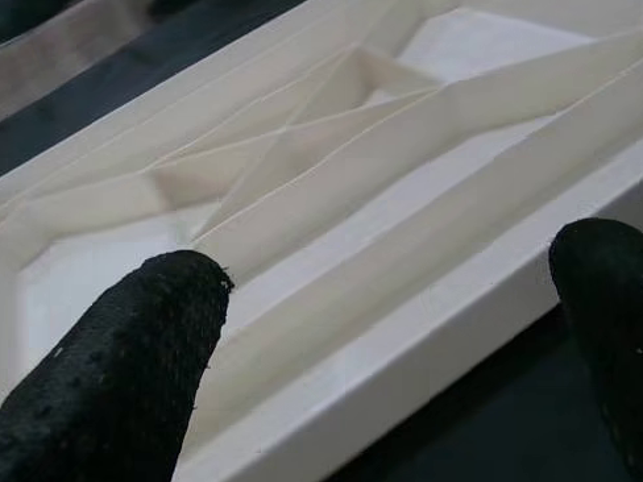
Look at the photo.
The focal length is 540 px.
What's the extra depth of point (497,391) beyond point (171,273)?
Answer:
7.4 centimetres
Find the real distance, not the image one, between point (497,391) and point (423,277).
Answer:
4.1 centimetres
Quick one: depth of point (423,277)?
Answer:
17.2 centimetres
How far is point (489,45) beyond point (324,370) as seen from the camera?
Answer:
11.3 centimetres
